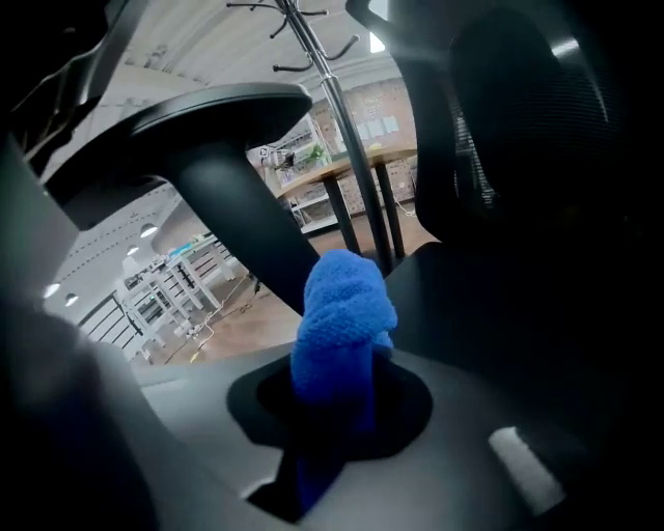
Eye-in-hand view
Q: Depth reading at the spot at pixel (312, 177) in metres?
A: 0.56 m.
Q: Tell me the distance from the viewpoint to the spot at pixel (214, 223). Measure in metres.
A: 0.10 m.
Q: Find the distance between the spot at pixel (261, 314) and the camera. Measure in metres.
A: 1.20 m.
Q: Looking at this photo, is the spot at pixel (270, 222) or the spot at pixel (306, 127) farther from where the picture was taken?
A: The spot at pixel (306, 127).
Q: Is the spot at pixel (368, 120) less than 0.99 m from the camera? Answer yes or no.
A: No.
Q: depth from camera for the spot at pixel (314, 208)
Measure in metres.
A: 2.90 m.
